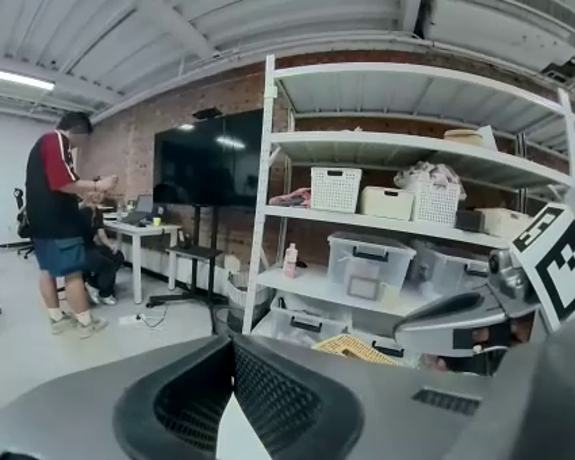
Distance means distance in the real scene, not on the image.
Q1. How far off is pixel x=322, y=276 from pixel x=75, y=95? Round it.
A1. 4.6 meters

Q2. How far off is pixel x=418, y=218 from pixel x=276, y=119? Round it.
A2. 1.4 meters

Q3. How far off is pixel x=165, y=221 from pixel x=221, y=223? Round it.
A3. 0.8 meters

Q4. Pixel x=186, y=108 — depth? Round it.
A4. 2.0 meters

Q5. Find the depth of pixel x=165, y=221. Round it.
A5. 2.1 meters

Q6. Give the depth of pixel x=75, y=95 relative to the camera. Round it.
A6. 1.9 meters

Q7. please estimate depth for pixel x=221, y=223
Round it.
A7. 2.0 meters

